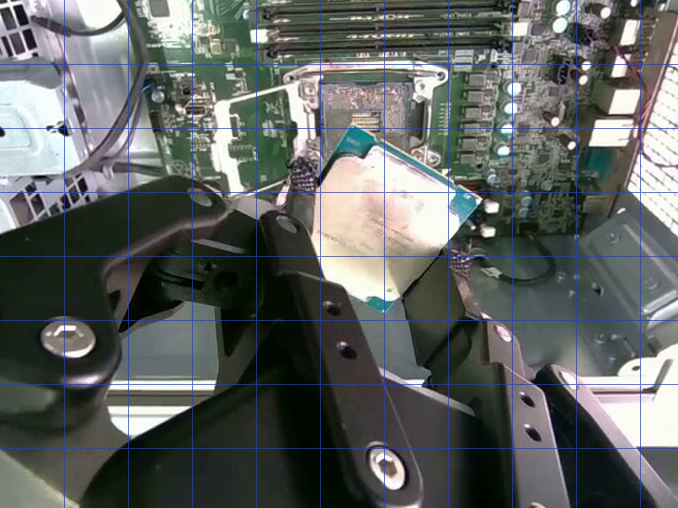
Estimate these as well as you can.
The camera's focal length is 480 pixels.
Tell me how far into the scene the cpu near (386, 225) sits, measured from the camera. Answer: approx. 144 millimeters
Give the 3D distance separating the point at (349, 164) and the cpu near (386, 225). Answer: approx. 21 millimeters
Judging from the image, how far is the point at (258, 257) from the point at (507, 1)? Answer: approx. 247 millimeters
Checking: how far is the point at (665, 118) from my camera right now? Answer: approx. 266 millimeters
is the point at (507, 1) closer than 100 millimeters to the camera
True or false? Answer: false
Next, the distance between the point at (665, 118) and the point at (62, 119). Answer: approx. 319 millimeters
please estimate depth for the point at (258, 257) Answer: approx. 106 millimeters
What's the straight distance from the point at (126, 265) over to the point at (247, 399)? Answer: approx. 32 millimeters
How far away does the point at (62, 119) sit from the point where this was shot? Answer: approx. 239 millimeters
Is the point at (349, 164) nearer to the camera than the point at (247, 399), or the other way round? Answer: the point at (247, 399)
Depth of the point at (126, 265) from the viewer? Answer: approx. 82 millimeters
